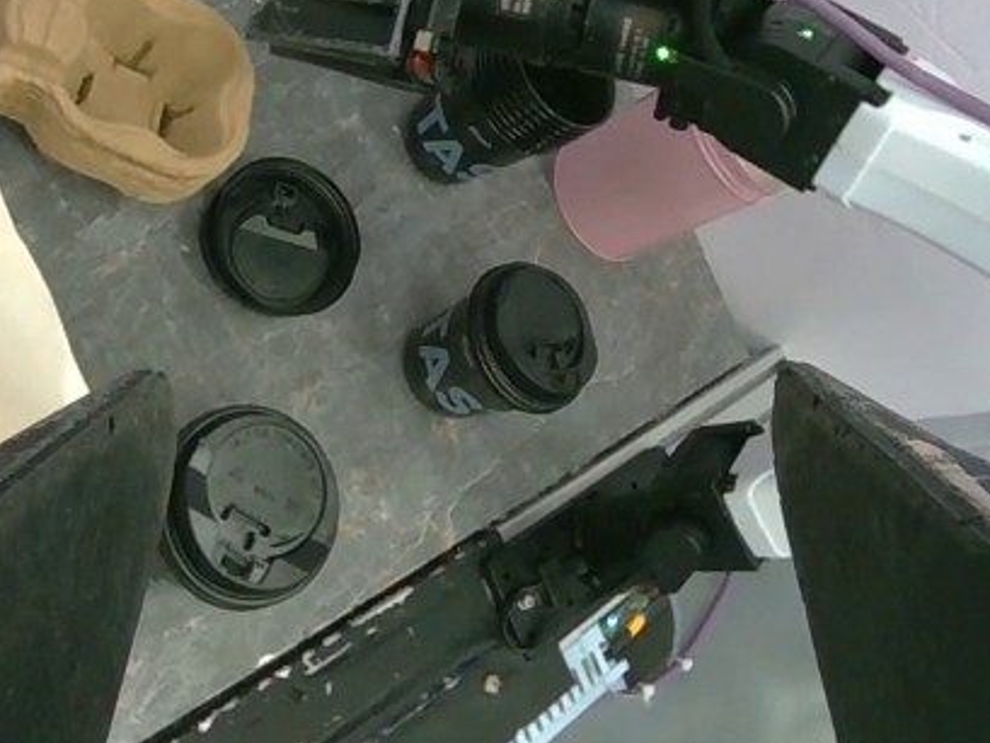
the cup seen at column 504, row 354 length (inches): 4.7
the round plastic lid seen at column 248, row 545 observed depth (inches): 17.9
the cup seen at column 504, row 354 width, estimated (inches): 3.2
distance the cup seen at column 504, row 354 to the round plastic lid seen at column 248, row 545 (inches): 7.4
